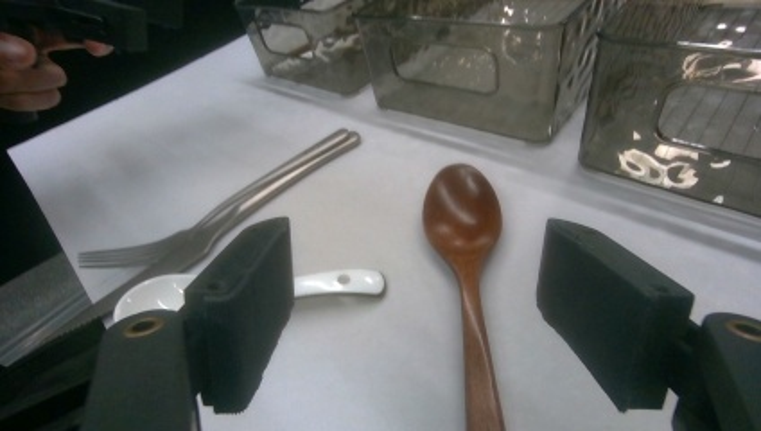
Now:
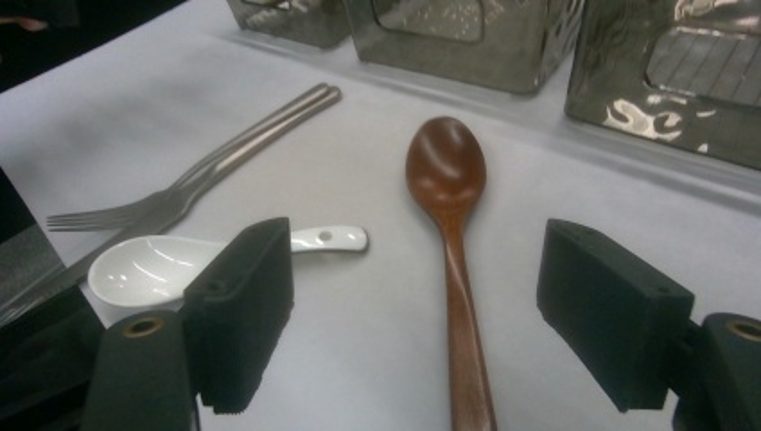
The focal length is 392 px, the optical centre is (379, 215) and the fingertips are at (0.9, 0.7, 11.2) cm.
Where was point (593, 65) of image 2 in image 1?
[604, 117]
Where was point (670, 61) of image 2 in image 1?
[681, 112]
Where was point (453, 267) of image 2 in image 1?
[470, 313]
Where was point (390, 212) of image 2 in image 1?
[407, 258]
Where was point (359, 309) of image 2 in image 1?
[376, 354]
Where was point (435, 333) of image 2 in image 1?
[451, 371]
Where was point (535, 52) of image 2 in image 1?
[548, 103]
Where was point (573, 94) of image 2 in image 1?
[586, 143]
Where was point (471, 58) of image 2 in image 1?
[486, 107]
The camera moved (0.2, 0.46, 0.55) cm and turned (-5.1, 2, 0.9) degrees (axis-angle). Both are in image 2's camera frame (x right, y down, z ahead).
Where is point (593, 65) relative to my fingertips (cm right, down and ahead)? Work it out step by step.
Match in image 1: (604, 117)
Lens distortion: small
Corrected for the turn = (604, 117) rotated by (5.1, -2, -0.9) degrees = (590, 78)
Disparity in y = 78 − 65 = 13 px
Pixels from centre = 78 − 215 = -137 px
Depth = (focal length × move down − pixels from centre × move ahead) ÷ disparity = (392 × 0.46 − (-137) × 0.55) ÷ 13 = (180.32 − (-75.35)) ÷ 13 = 255.67 ÷ 13 = 19.7 cm
Right of the camera = (x − centre x) × depth ÷ focal length = (593 − 379) × 19.7 ÷ 392 = 10.8 cm
Down from the camera = (y − centre y) × depth ÷ focal length = (65 − 215) × 19.7 ÷ 392 = -7.5 cm
Offset = (right, down, depth) − fingertips = (10.8, -7.5, 19.7) − (0.9, 0.7, 11.2) = (9.9, -8.2, 8.5) cm
Between the fingers? no
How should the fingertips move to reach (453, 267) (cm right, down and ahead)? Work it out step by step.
Match in image 1: (470, 313)
Lens distortion: small
Corrected for the turn = (470, 313) rotated by (5.1, -2, -0.9) degrees = (455, 275)
Disparity in y = 275 − 267 = 8 px, too small to triangulate
Depth by eye ≈ 16.6 cm
Right of the camera = (x − centre x) × depth ÷ focal length = (453 − 379) × 16.6 ÷ 392 = 3.1 cm
Down from the camera = (y − centre y) × depth ÷ focal length = (267 − 215) × 16.6 ÷ 392 = 2.2 cm
Offset = (right, down, depth) − fingertips = (3.1, 2.2, 16.6) − (0.9, 0.7, 11.2) = (2.2, 1.5, 5.4) cm
Between the fingers? no
